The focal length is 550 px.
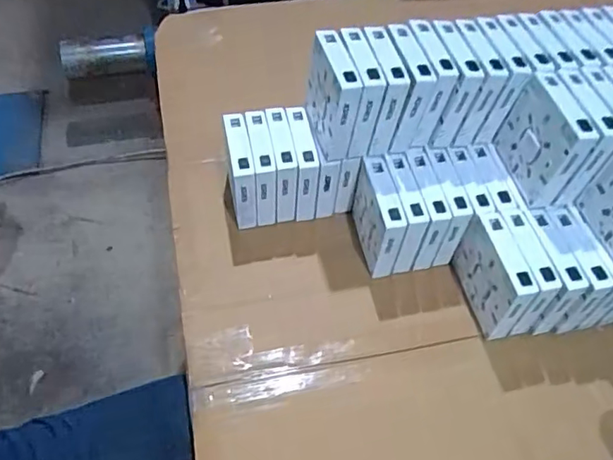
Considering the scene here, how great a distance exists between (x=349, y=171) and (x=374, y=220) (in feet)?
0.197

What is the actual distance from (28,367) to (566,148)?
1195 mm

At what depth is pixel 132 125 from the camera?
170.9 centimetres

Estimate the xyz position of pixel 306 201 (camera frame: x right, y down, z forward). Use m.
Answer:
(0.000, -0.030, 0.572)

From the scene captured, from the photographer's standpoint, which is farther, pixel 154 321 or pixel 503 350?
pixel 154 321

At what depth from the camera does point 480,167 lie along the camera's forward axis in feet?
1.816

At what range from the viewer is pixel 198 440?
45.2 centimetres

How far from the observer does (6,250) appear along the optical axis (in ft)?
4.724

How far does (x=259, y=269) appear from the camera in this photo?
0.559m

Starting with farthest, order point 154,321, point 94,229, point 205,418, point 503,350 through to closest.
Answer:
point 94,229, point 154,321, point 503,350, point 205,418

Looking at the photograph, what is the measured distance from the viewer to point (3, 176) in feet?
5.021

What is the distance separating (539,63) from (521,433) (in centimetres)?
32.5

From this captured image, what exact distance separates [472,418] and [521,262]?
14.1 centimetres

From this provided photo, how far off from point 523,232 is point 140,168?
4.304ft

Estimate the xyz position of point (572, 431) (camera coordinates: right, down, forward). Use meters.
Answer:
(0.226, 0.171, 0.475)

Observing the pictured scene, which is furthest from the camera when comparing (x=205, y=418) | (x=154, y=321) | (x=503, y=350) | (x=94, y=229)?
(x=94, y=229)

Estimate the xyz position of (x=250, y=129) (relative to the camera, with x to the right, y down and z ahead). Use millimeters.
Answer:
(-57, -102, 558)

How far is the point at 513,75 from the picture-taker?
488mm

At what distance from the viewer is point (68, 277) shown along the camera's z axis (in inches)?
54.75

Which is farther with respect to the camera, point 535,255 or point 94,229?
point 94,229

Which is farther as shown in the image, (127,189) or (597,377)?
(127,189)

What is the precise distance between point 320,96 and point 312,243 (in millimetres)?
150

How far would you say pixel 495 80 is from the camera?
1.610ft
